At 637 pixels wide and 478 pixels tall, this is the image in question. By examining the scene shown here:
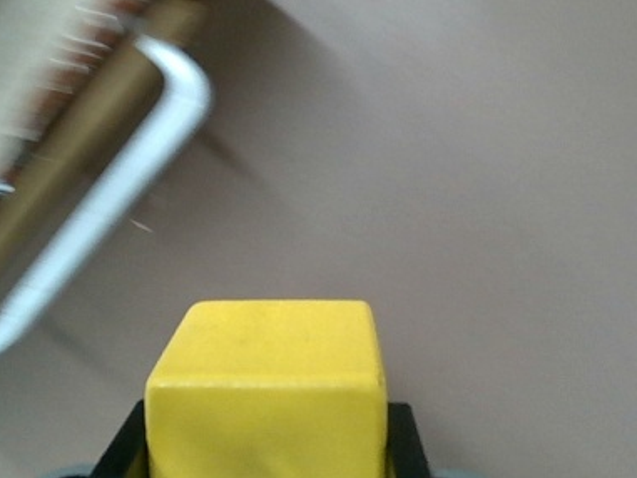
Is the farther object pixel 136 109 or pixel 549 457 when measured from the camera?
pixel 549 457

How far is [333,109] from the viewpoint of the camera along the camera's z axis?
41.9 centimetres

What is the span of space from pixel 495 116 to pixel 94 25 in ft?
0.817

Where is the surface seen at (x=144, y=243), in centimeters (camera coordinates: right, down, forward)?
(-11.7, 0.2, 43.8)

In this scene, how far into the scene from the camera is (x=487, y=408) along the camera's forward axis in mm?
430

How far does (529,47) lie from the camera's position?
40.6 centimetres

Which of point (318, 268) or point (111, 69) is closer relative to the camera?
point (111, 69)

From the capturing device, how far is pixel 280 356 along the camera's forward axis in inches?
5.50

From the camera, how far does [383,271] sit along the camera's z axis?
1.400 ft

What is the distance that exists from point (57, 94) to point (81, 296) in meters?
0.188

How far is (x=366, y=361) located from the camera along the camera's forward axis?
0.456 ft

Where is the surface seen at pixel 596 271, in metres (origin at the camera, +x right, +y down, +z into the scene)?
(0.178, 0.021, 0.416)

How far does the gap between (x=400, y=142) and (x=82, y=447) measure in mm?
301

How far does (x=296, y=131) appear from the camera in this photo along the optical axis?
42.3 cm

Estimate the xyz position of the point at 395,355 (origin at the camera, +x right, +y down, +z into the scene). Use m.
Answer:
(0.051, 0.076, 0.432)

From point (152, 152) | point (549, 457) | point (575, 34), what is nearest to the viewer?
point (152, 152)

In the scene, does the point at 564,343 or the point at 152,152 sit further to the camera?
the point at 564,343

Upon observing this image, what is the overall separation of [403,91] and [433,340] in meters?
0.164

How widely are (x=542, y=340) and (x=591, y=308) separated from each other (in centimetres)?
3.7

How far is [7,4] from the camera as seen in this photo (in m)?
0.336

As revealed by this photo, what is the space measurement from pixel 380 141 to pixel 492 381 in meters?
0.174

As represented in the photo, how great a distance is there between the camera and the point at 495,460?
43.3cm

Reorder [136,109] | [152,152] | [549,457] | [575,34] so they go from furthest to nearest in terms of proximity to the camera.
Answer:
[549,457]
[575,34]
[136,109]
[152,152]
